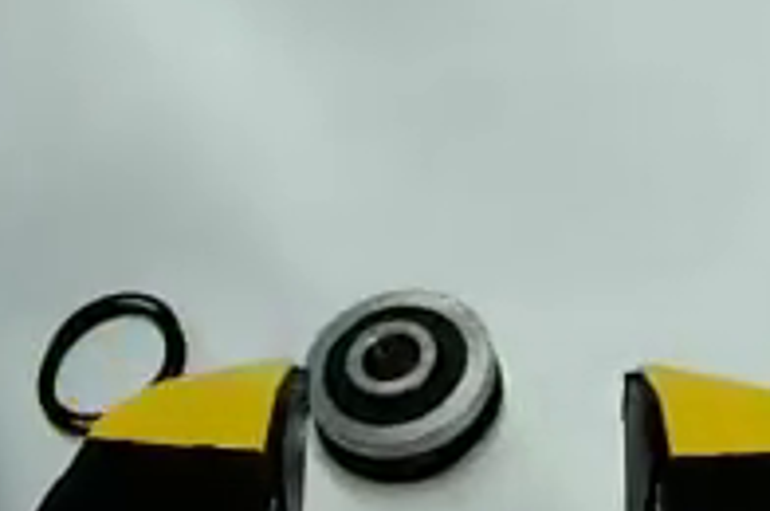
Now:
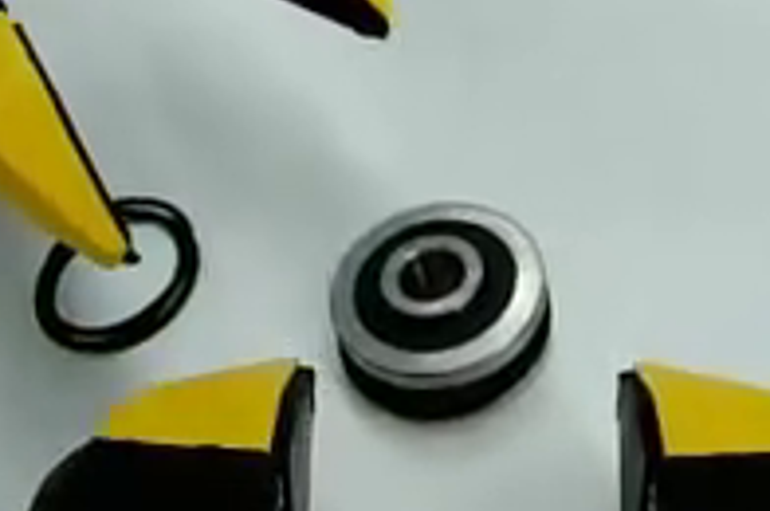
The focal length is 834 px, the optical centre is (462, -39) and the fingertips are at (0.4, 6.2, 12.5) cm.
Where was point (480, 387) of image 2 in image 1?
[441, 453]
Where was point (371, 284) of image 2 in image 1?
[338, 368]
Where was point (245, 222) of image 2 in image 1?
[229, 296]
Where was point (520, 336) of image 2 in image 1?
[474, 405]
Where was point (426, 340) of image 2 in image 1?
[389, 415]
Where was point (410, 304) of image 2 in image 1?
[373, 384]
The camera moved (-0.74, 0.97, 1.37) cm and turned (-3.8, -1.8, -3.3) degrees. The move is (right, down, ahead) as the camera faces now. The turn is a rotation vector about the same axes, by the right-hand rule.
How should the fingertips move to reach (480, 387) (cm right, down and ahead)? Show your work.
Match in image 1: (441, 453)
Lens distortion: too large to triangulate
Depth by eye ≈ 13.9 cm
Right of the camera ≈ 0.3 cm
Down from the camera ≈ 7.8 cm
Offset = (right, down, depth) - fingertips = (0.3, 7.8, 13.9) - (0.4, 6.2, 12.5) = (-0.1, 1.6, 1.4) cm
Would closing now pinch that exact spot? maybe
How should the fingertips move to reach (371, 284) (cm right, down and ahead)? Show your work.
Match in image 1: (338, 368)
Lens distortion: too large to triangulate
Depth by eye ≈ 15.2 cm
Right of the camera ≈ -1.8 cm
Down from the camera ≈ 6.2 cm
Offset = (right, down, depth) - fingertips = (-1.8, 6.2, 15.2) - (0.4, 6.2, 12.5) = (-2.2, 0.0, 2.7) cm
Would closing now pinch that exact spot? no
